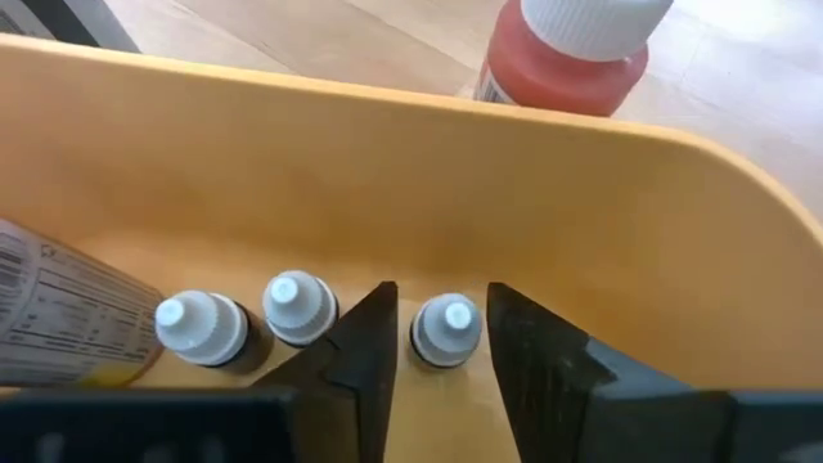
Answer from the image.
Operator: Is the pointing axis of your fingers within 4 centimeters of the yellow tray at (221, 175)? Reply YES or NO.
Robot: NO
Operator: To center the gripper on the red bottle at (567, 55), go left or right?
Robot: Hmm, right.
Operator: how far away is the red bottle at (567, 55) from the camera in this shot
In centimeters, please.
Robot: Depth: 8.3 centimeters.
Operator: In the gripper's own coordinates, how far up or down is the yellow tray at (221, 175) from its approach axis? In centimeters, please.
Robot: It's 3.1 centimeters up.
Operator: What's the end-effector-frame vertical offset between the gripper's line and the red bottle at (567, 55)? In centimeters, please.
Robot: The red bottle at (567, 55) is 5.9 centimeters up.
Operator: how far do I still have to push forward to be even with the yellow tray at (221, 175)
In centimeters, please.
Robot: Roughly 1.0 centimeters ahead of the tips.
